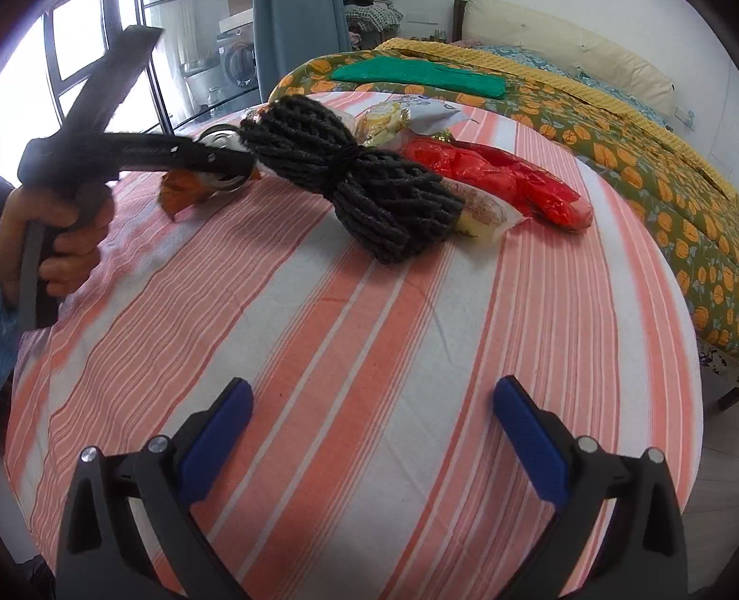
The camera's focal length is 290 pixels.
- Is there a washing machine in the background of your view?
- Yes, a front-loading washing machine can be seen in the background on the left.
- Is the pink-striped cloth near 371,322 farther from the camera than the point at 401,491?
- Yes
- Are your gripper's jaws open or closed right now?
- My gripper is open, with its two blue-padded jaws held well apart.
- How much farther off is the point at 381,109 than the point at 537,516 (centimeters)?
- 13 cm
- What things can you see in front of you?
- I can see a black corded bundle, a red packet, other shiny wrappers, a can and a striped cloth on a round table, with a hand holding another gripper, a bed and a washing machine beyond.
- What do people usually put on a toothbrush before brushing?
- Toothpaste
